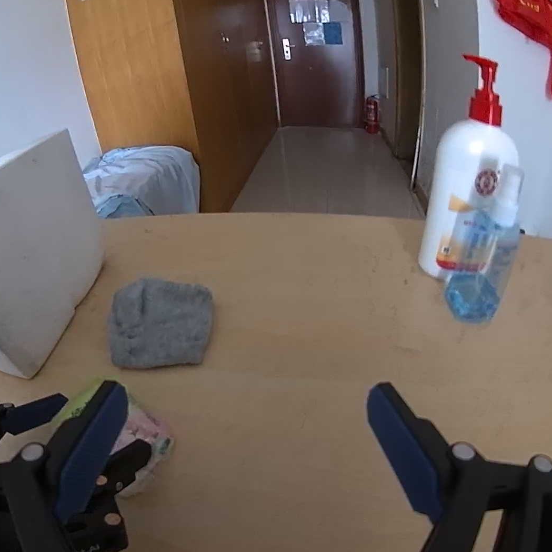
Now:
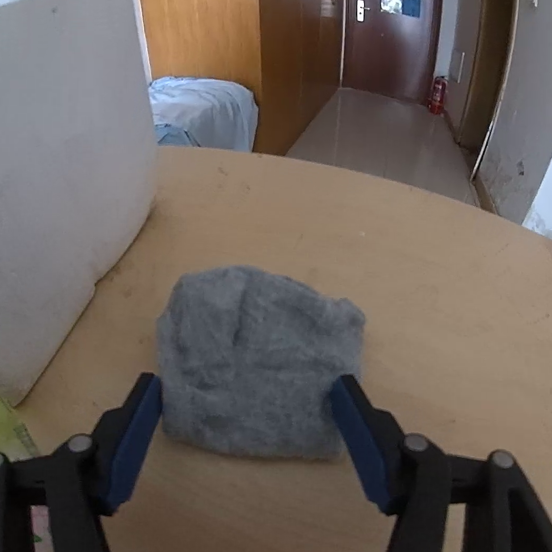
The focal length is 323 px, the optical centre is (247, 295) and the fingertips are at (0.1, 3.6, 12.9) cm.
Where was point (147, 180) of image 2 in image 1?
[97, 243]
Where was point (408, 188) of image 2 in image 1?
[272, 214]
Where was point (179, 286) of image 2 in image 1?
[115, 295]
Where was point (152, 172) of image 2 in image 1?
[100, 238]
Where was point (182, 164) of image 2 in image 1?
[121, 231]
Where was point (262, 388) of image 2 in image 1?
[157, 332]
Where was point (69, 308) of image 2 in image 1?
[61, 319]
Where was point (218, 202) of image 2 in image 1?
[143, 251]
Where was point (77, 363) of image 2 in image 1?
[68, 347]
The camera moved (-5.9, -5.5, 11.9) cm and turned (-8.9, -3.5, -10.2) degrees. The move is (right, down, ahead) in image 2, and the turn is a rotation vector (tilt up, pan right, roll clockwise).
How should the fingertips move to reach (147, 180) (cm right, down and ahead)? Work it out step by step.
Match in image 1: (97, 243)
Lens distortion: too large to triangulate
Depth ≈ 18.6 cm
Right of the camera ≈ -6.2 cm
Down from the camera ≈ -7.2 cm
From the fingertips = (right, down, depth) - fingertips = (-6.2, -7.2, 18.6) - (0.1, 3.6, 12.9) = (-6.3, -10.8, 5.7) cm
If I closed now, would that point be between the fingertips? no
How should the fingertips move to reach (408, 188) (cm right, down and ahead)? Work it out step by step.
Match in image 1: (272, 214)
Lens distortion: too large to triangulate
Depth ≈ 22.7 cm
Right of the camera ≈ 13.0 cm
Down from the camera ≈ -8.7 cm
From the fingertips = (right, down, depth) - fingertips = (13.0, -8.7, 22.7) - (0.1, 3.6, 12.9) = (12.9, -12.3, 9.8) cm
If I closed now, would that point be between the fingertips? no
